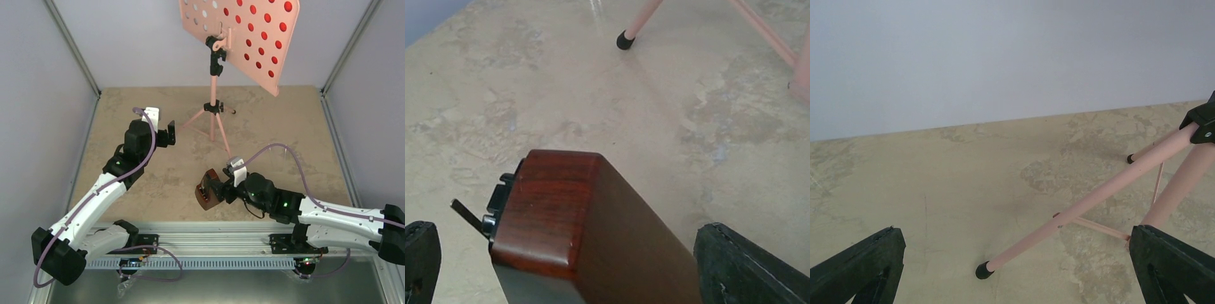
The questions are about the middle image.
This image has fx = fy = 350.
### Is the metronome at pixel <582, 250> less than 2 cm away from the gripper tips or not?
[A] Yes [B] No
A

